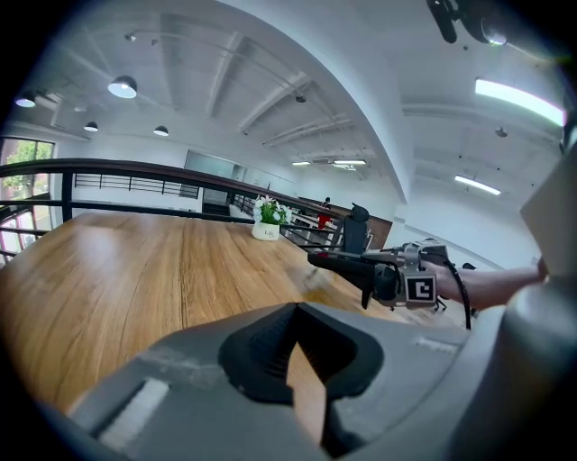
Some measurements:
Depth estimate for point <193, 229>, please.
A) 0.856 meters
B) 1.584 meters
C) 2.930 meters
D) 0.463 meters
D

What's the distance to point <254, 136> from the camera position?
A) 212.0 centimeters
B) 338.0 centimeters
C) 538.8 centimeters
C

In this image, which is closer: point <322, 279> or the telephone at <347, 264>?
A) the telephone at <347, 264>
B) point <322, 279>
A

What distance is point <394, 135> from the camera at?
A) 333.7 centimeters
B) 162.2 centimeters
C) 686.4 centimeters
B

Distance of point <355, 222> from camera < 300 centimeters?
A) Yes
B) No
A

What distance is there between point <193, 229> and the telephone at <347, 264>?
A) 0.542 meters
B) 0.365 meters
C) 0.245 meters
A

